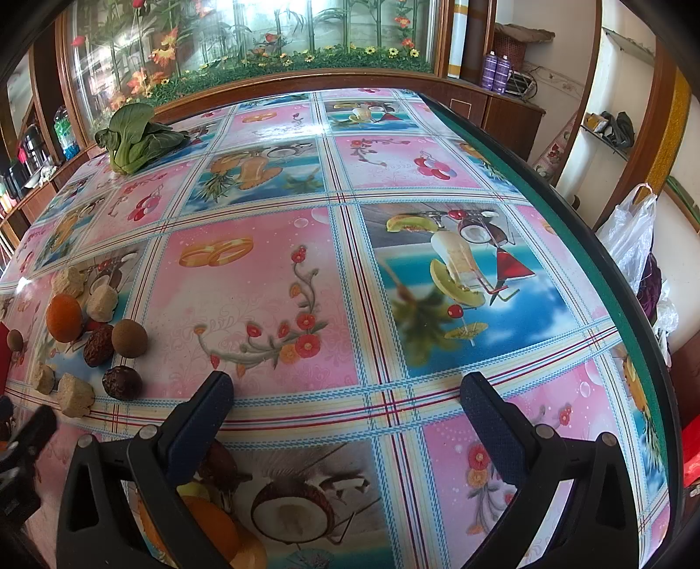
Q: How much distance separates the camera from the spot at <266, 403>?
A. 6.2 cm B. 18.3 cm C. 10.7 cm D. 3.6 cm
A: C
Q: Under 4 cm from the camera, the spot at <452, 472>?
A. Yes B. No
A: B
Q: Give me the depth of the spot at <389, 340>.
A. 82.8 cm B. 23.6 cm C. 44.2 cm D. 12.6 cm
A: D
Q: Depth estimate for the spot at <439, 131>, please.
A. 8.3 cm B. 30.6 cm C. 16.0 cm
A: B
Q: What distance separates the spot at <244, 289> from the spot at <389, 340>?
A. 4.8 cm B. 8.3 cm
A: B
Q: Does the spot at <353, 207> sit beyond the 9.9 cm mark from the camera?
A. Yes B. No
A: A
